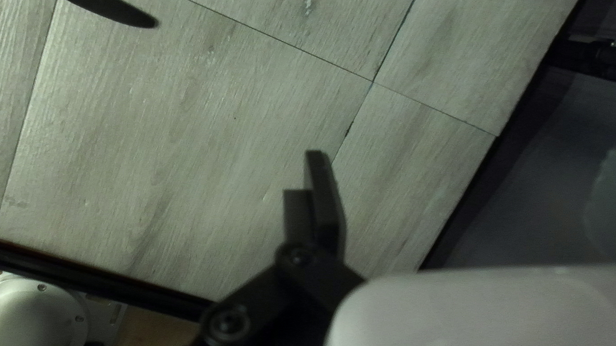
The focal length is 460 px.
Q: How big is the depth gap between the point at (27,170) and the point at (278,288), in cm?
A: The point at (27,170) is 33.9 cm farther back.
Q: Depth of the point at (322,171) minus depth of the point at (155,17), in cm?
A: Estimated -28.0 cm.
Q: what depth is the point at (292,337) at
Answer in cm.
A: Looks like 11.0 cm.
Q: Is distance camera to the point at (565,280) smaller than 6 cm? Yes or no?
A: No.
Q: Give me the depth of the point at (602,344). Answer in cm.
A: 7.5 cm.
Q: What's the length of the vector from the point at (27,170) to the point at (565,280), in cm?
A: Close to 48.8 cm.
